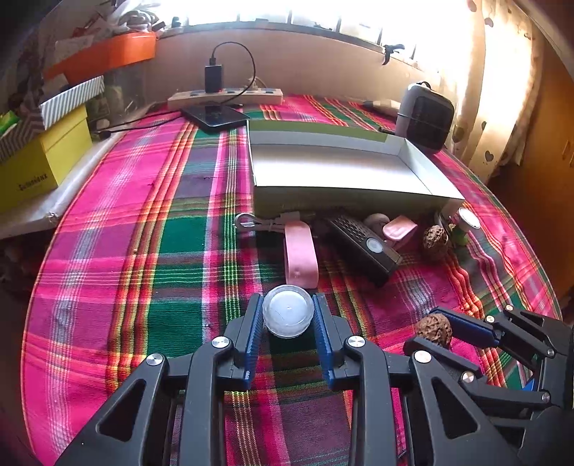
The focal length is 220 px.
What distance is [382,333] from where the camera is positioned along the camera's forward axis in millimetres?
127

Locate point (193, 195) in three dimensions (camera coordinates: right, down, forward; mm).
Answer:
(-87, -45, 190)

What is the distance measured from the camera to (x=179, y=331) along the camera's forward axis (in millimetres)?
114

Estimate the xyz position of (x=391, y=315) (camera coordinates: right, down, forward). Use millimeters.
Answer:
(72, 50, 134)

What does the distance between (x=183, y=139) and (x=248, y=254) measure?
222mm

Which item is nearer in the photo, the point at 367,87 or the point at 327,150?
the point at 327,150

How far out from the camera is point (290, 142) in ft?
0.879

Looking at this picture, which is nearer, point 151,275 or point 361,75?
point 151,275

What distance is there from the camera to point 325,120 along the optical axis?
36.4 cm

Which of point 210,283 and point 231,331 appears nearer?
point 231,331

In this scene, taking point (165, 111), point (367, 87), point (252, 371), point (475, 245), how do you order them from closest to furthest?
point (252, 371) < point (475, 245) < point (165, 111) < point (367, 87)

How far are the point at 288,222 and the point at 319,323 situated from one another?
83 millimetres

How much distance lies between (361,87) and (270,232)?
0.639m

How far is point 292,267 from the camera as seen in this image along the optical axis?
0.128 meters

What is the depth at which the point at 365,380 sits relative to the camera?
59 millimetres

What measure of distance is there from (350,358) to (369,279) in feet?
0.289

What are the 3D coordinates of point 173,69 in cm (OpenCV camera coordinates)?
(-30.0, -46.4, 39.1)

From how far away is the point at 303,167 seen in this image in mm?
237

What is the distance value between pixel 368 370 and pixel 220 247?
127 millimetres

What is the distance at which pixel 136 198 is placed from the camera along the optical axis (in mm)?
180

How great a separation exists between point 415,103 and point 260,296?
0.410 meters

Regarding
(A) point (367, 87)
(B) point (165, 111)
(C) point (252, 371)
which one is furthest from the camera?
(A) point (367, 87)

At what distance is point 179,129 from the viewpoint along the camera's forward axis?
0.942 feet
